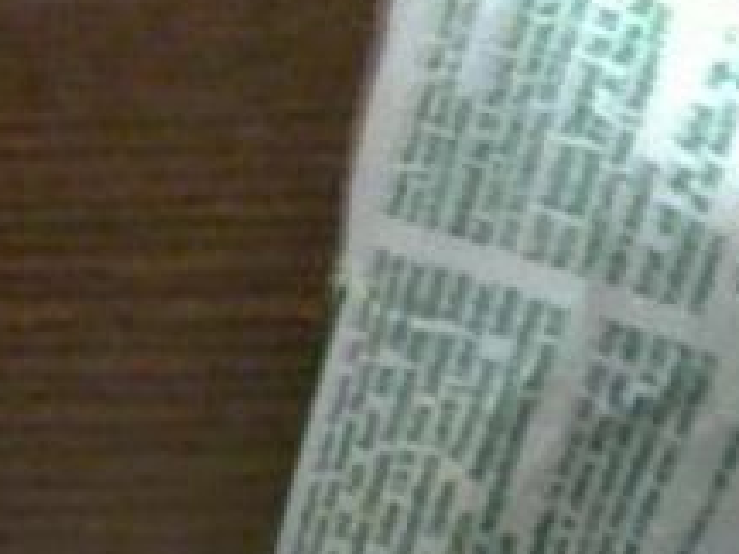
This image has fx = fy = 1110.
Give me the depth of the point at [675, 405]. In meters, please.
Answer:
0.061
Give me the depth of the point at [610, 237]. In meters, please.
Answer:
0.061
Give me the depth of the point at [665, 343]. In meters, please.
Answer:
0.061
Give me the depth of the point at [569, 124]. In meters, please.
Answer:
0.060
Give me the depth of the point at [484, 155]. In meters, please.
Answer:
0.061
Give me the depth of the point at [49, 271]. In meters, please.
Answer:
0.096
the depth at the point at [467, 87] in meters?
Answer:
0.060
